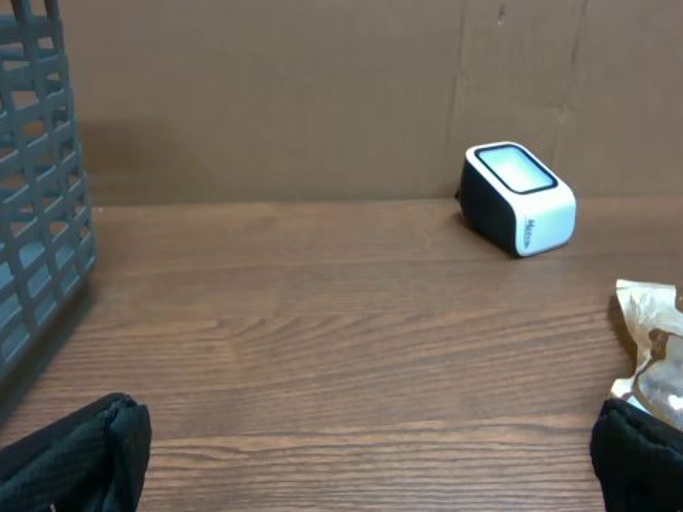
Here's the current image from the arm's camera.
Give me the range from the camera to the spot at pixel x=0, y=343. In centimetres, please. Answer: Depth: 28.3 cm.
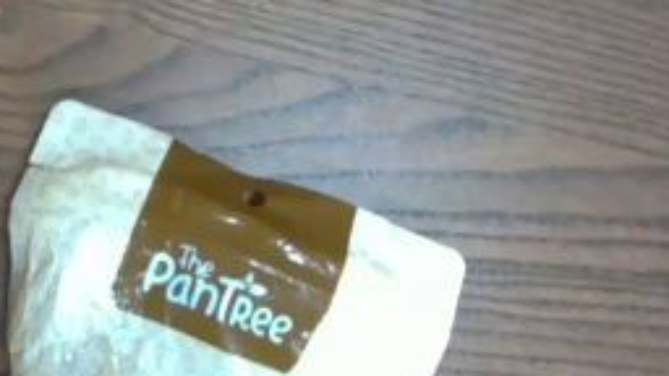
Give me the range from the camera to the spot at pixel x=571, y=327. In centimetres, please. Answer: Depth: 34.2 cm.
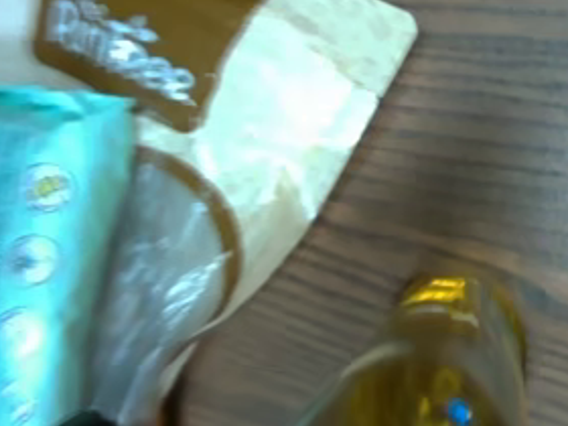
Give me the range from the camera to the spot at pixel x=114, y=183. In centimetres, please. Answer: Depth: 19.3 cm.
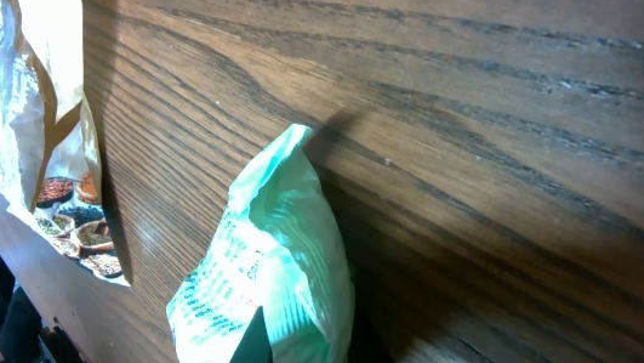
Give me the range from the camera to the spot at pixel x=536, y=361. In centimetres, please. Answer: Depth: 7.5 cm.
